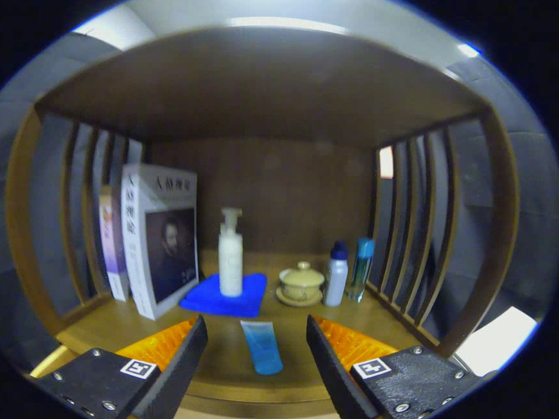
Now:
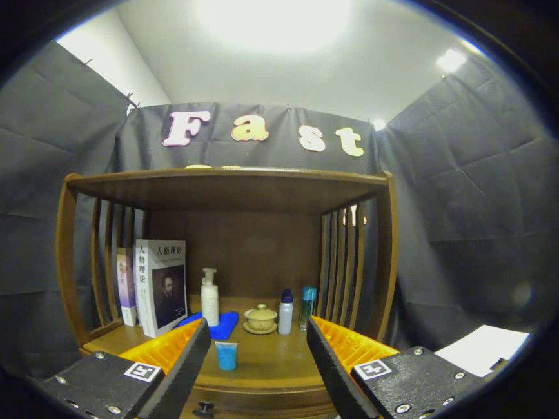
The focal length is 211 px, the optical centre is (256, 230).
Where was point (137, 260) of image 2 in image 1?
[124, 198]
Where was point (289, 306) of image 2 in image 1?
[342, 265]
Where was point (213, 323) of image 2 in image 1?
[234, 291]
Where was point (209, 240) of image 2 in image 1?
[230, 175]
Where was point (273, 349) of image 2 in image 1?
hidden
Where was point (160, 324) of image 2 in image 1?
[159, 297]
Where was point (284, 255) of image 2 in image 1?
[329, 198]
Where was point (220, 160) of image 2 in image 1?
hidden
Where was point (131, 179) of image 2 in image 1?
[118, 59]
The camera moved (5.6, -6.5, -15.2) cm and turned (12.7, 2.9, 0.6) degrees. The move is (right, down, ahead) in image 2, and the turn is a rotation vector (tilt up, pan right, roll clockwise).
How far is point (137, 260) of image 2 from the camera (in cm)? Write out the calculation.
In image 1: (124, 198)
Lens distortion: too large to triangulate
Estimated depth ≈ 39.3 cm
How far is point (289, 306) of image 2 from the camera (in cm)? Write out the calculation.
In image 1: (342, 265)
Lens distortion: too large to triangulate
Estimated depth ≈ 46.4 cm
